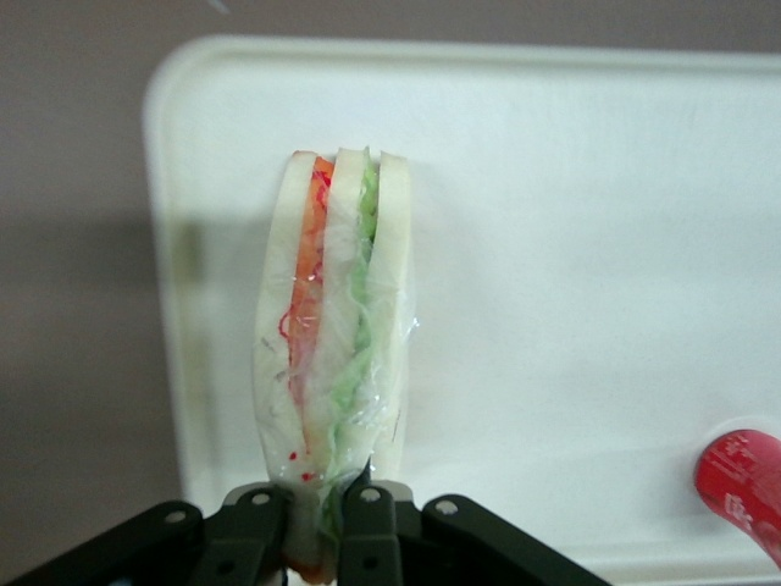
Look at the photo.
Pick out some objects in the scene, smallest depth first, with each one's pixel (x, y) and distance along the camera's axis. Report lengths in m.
white tray: [597, 235]; 0.223 m
red can: [737, 476]; 0.233 m

